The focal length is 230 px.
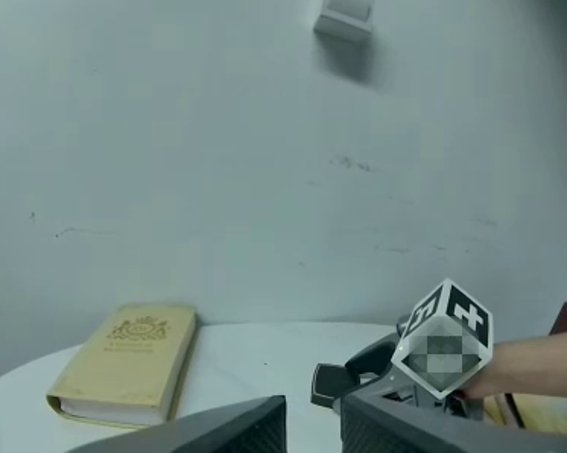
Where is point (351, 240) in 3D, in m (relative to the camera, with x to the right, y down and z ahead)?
(0.132, 0.025, 0.435)

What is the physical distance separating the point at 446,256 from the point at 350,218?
0.29 meters

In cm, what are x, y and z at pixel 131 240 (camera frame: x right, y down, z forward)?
(-26.1, 1.3, 37.0)

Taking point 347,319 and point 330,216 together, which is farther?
point 347,319

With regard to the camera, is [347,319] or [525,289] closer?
[347,319]

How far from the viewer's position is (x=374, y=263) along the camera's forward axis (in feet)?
1.48

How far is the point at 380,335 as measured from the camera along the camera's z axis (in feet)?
1.31

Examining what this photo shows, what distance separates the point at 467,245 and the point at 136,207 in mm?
738

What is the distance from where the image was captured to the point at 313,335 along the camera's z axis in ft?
1.30

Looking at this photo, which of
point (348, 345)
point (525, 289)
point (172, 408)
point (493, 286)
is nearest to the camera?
point (172, 408)

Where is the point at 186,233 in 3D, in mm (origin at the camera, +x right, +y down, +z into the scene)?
(-164, 7, 385)

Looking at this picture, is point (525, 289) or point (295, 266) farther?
point (525, 289)

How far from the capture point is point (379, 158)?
418 mm

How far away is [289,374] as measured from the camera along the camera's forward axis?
0.29 metres

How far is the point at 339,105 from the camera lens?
39.1cm

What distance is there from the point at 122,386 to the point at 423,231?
0.59 m

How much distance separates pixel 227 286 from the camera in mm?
410

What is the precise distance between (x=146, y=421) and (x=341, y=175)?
0.46 m

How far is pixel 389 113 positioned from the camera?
0.41m

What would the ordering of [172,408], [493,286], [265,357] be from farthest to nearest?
[493,286]
[265,357]
[172,408]

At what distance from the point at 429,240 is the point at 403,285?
121 mm

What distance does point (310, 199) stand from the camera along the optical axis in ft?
1.35

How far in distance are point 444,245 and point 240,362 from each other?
522 mm
